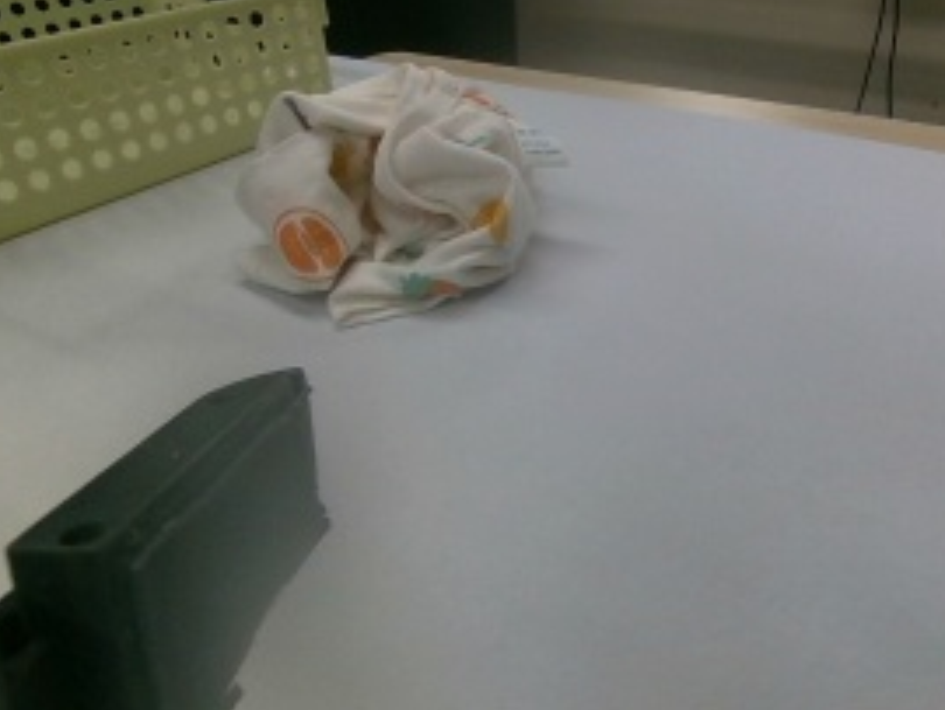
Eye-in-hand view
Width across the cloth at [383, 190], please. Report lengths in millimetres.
114 millimetres.
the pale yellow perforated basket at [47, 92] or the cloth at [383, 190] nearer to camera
The cloth.
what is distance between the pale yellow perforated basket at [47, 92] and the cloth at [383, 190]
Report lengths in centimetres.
18.9 centimetres.
